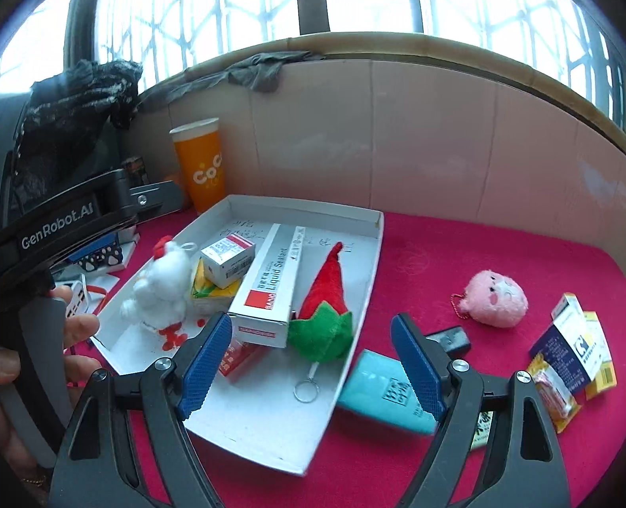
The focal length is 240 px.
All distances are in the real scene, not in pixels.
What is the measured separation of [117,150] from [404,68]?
0.622 m

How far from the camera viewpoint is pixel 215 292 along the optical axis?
22.4 centimetres

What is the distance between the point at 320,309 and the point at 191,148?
1.021 ft

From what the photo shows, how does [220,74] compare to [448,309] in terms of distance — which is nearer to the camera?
[448,309]

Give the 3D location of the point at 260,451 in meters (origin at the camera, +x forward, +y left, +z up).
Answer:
(0.133, 0.038, -0.145)

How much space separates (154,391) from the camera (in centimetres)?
5.5

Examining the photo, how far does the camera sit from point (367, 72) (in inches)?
10.73

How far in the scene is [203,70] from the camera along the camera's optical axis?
32.4 centimetres

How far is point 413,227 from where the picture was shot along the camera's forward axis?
0.355 metres

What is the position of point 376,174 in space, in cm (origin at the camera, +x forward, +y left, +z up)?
(36.6, -10.1, 12.6)

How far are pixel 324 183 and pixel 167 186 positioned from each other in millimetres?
313

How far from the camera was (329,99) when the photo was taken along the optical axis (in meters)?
0.313

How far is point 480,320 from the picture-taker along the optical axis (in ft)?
0.637

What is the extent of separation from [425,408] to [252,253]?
21.2cm

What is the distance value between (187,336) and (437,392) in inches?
9.02

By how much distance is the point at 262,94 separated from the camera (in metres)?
0.327

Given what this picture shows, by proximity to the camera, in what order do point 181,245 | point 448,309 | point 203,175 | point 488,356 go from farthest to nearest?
point 203,175
point 181,245
point 448,309
point 488,356

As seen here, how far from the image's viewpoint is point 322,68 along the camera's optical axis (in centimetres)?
28.4

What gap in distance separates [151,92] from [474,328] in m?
0.684

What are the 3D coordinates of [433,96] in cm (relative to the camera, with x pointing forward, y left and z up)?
(26.6, -17.4, 22.6)

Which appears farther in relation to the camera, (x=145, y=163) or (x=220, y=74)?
(x=145, y=163)

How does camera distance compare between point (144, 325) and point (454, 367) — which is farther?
point (144, 325)

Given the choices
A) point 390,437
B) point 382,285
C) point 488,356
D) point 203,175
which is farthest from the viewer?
point 203,175
